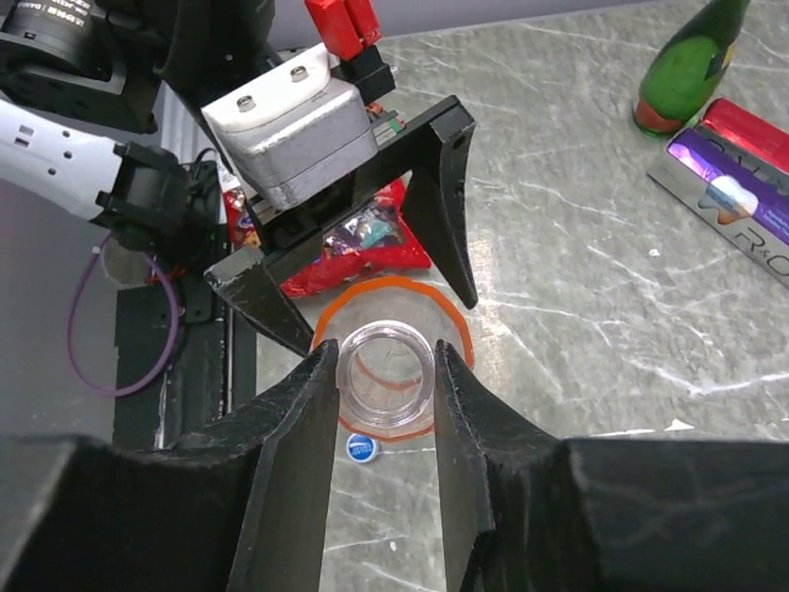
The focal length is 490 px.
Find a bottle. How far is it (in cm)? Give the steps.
Pixel: (686, 73)
Edges: (666, 46), (719, 81)
Apparent size = √((719 − 666)² + (81 − 46)²) = 64 px
True size ≈ 6.1 cm
Depth = focal length × true size / apparent size = 490 × 6.1 / 64 = 46.7 cm
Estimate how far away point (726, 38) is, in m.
0.43
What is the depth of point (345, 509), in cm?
6.9
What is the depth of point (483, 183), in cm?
55.1
